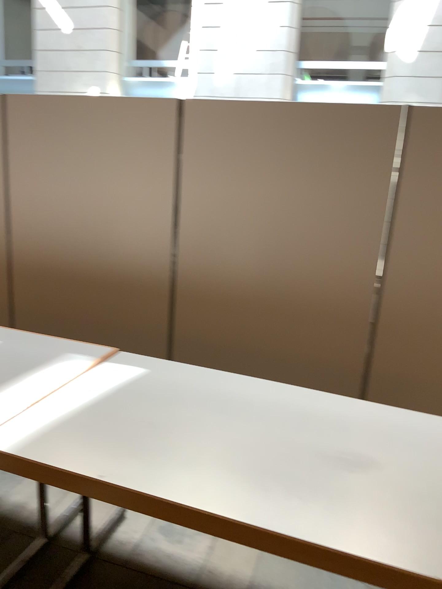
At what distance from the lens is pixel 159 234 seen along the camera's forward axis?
9.95ft

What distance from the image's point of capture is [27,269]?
11.1ft

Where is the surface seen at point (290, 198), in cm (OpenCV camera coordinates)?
(39, -51, 275)

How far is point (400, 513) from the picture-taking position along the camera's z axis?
1.26 metres

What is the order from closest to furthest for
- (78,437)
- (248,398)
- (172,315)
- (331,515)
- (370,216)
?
(331,515) < (78,437) < (248,398) < (370,216) < (172,315)

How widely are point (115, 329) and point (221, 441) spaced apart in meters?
1.89

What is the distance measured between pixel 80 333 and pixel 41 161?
46.1 inches

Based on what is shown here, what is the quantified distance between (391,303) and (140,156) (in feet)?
5.58

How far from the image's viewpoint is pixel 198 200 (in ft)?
9.56

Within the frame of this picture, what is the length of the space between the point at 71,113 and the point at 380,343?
2323 mm

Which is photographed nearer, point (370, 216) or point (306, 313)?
point (370, 216)

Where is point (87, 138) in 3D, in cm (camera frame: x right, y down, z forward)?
(-82, -93, 305)

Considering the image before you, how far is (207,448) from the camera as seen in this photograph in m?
1.50

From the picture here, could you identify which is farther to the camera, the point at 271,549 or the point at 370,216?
the point at 370,216

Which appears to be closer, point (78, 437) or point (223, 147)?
point (78, 437)

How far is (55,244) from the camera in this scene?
10.8 feet

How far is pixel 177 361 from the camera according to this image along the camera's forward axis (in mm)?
3152

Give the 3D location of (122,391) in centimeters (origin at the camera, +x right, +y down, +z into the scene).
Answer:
(-37, 39, 184)

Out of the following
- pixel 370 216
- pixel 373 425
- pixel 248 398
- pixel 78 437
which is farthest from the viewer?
pixel 370 216

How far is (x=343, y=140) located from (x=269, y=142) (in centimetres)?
40

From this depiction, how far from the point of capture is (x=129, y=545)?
2.06 m

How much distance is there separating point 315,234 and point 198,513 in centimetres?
185

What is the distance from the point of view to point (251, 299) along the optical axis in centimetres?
295
